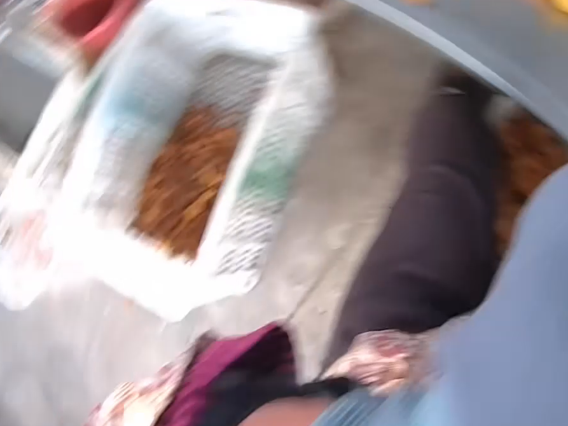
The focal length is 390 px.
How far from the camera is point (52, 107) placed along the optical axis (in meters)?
0.682

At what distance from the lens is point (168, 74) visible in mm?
783

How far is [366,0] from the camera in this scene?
37.3 cm

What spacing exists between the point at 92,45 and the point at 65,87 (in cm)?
9.9

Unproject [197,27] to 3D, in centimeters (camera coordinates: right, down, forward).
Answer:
(-18.6, -39.6, 75.2)

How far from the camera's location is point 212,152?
84.5 cm

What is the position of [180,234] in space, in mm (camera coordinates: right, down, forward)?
(-229, 42, 847)

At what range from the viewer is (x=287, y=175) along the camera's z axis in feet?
2.248

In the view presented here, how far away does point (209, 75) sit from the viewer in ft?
3.029

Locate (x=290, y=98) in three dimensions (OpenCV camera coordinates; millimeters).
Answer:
(8, -187, 621)

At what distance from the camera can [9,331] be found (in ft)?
3.721

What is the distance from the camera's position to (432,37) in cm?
34.7

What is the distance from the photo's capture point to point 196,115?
876 mm
